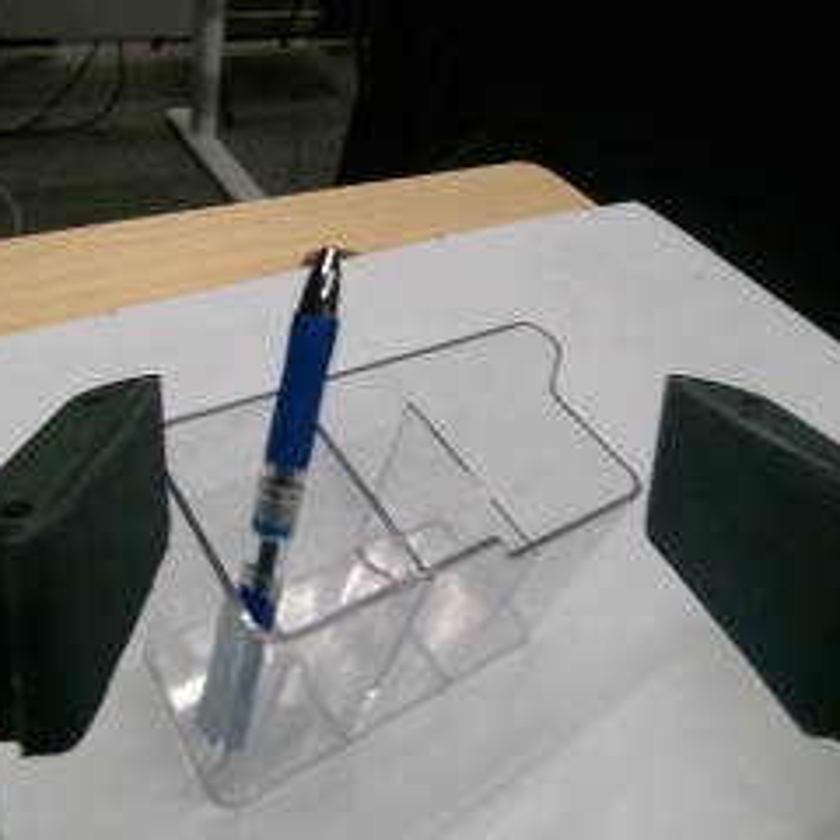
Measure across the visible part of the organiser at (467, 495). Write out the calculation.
Real span ≈ 14.6 cm
Opposite edges: (148, 648), (566, 406)
Span in pixels = √((566 - 148)² + (648 - 406)²) = 483 px
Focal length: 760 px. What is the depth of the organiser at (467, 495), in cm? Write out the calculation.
Distance = focal length · real span / span in pixels = 760 · 14.6 / 483 = 23.0 cm
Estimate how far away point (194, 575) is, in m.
0.176
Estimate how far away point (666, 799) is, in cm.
24.5
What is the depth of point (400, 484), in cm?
24.3
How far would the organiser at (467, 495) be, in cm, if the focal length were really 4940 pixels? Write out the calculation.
Distance = focal length · real span / span in pixels = 4940 · 14.6 / 483 = 149.3 cm
